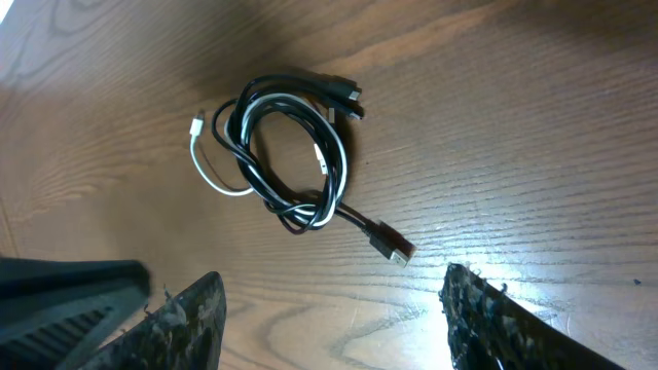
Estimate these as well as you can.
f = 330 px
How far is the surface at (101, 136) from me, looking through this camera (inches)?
18.7 inches
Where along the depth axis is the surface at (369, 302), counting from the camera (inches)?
11.0 inches
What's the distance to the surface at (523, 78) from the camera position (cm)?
19.3 centimetres
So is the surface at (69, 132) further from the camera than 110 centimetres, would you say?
no
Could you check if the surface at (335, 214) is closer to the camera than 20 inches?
yes
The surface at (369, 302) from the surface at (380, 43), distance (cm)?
20.4 centimetres
